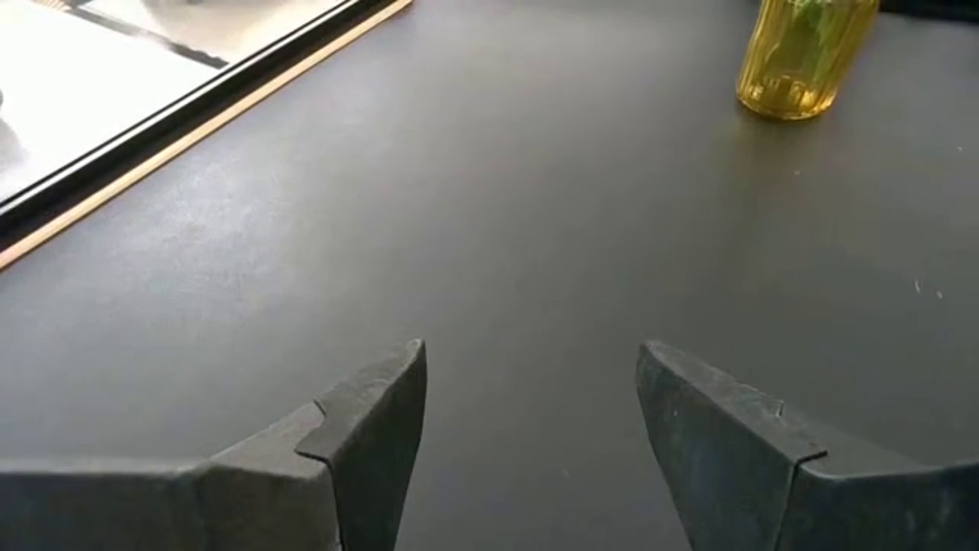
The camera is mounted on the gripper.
Looking at the image, is the yellow vase at pixel (x=811, y=31) situated on the gripper's left or right?
Right, no doubt.
What is the projected distance from the fingertips to the yellow vase at pixel (x=811, y=31) along the approach direction (cm)?
21.9 centimetres in the pointing direction.
Find how much the yellow vase at pixel (x=811, y=31) is above or below the end effector axis, per the wrist camera. Measure in cm.
A correction of 9.4 centimetres up.
